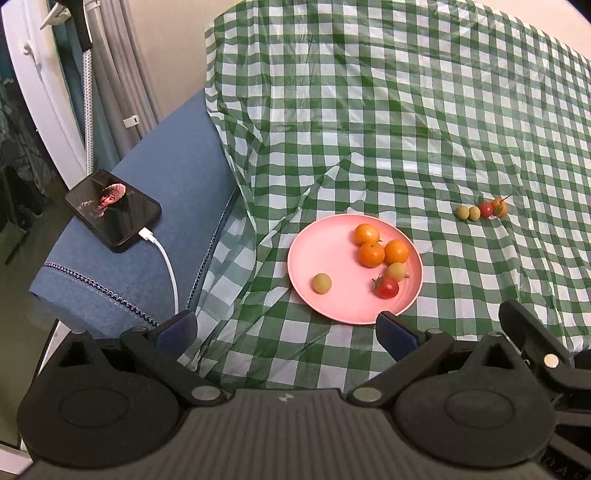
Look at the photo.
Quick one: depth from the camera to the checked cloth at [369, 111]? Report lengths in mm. About 555 mm.
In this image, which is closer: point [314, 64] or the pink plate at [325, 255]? The pink plate at [325, 255].
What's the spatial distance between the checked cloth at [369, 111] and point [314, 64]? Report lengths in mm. About 171 mm.
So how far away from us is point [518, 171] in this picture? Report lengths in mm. About 463 mm.
